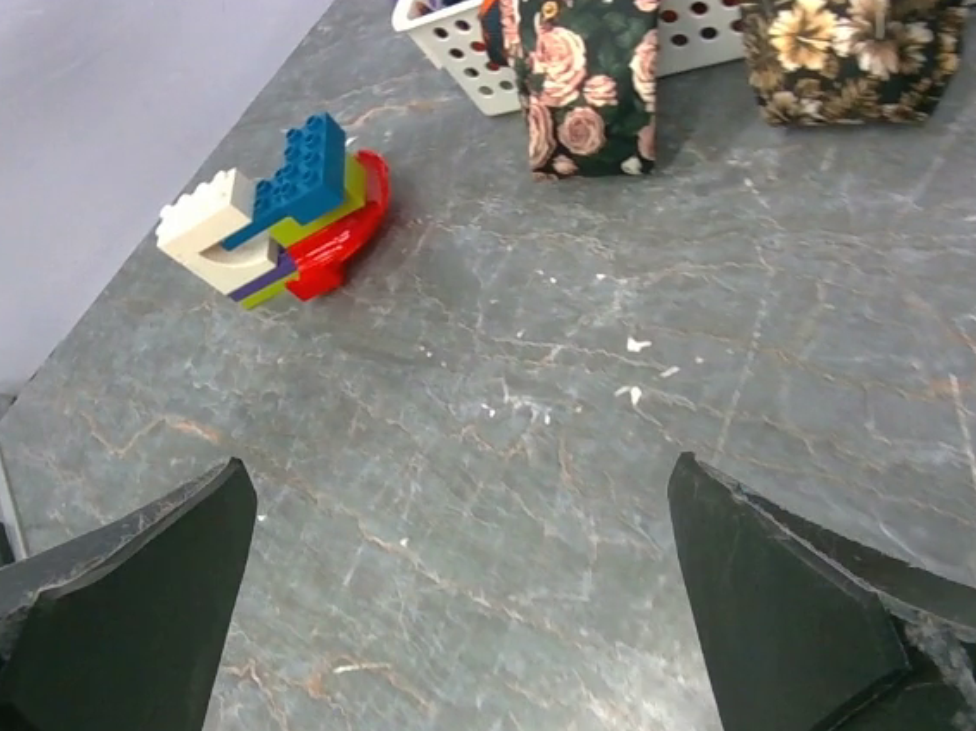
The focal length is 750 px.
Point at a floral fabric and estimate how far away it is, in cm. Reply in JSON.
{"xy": [854, 38], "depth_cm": 27.8}
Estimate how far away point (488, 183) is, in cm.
43.9
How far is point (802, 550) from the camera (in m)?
0.096
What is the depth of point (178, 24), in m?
0.683
